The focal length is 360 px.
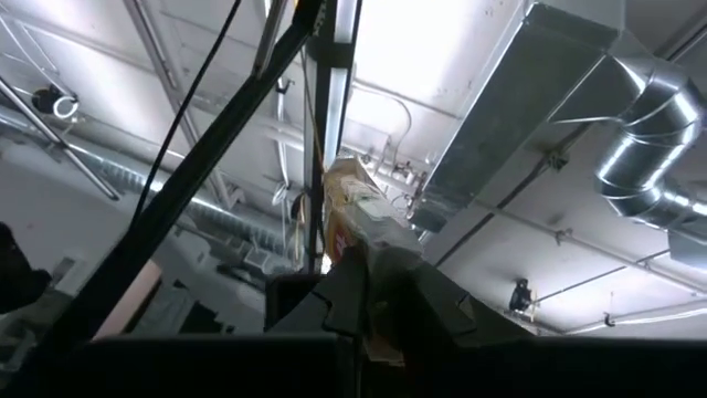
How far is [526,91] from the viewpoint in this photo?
5.767 feet

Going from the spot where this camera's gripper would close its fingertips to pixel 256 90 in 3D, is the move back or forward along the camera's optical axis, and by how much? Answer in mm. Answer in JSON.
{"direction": "forward", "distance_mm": 493}

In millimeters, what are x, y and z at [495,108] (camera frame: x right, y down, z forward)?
(771, -489, 1888)

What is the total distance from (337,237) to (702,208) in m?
3.109

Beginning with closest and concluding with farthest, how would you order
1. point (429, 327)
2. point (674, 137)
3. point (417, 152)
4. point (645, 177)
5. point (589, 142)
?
point (429, 327), point (674, 137), point (645, 177), point (589, 142), point (417, 152)

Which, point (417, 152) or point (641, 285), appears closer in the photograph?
point (417, 152)

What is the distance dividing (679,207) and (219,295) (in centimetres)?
504.4

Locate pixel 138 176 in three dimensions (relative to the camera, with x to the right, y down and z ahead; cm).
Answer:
(-258.9, -30.1, 433.6)

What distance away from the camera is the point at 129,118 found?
3.989 meters

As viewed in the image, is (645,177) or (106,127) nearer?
(645,177)

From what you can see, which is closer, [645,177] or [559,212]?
[645,177]

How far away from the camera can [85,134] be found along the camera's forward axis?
4.408 meters

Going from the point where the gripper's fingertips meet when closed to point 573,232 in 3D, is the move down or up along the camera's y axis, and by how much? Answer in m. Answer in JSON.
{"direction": "down", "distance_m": 0.272}

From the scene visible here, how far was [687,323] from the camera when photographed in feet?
11.973

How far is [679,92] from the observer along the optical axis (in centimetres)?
170.6

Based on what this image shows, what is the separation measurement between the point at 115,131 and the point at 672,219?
211.45 inches

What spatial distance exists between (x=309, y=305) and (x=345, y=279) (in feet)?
0.049

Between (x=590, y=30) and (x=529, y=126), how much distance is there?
0.519 metres

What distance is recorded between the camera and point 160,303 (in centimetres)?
477.8

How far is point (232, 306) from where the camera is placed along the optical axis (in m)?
5.045

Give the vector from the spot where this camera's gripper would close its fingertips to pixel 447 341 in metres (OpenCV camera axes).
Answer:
(0.006, 0.005, -0.049)

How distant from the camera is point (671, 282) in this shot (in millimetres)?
3300

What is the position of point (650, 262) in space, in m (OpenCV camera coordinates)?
(2.732, 0.561, 3.213)

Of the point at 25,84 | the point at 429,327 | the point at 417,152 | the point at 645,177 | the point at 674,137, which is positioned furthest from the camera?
the point at 25,84

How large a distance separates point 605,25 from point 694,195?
151.2 cm

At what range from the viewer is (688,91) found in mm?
1716

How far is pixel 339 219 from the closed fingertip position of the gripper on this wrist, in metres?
0.020
